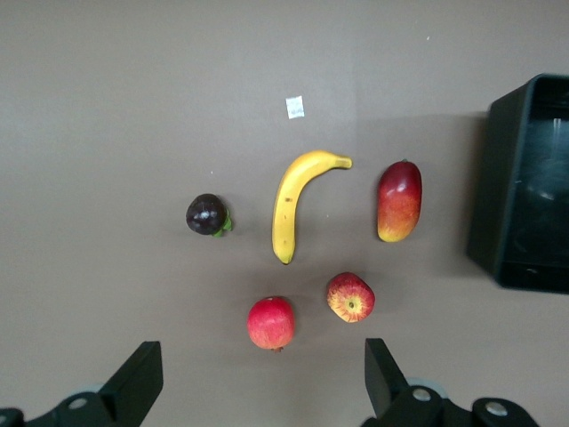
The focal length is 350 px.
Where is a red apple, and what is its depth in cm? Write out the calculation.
Position in the image: (350, 295)
Opposite edges: (332, 279), (367, 314)
Apparent size = sqrt((367 - 332)^2 + (314 - 279)^2) = 49 px
Real size: about 7.3 cm
Distance from the camera = focal length * real size / apparent size = 350 * 7.3 / 49 = 52.1 cm
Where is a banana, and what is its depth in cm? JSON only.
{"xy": [316, 162], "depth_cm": 50.3}
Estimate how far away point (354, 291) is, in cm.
50.8
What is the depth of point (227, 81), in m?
0.515
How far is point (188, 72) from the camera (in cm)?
51.4
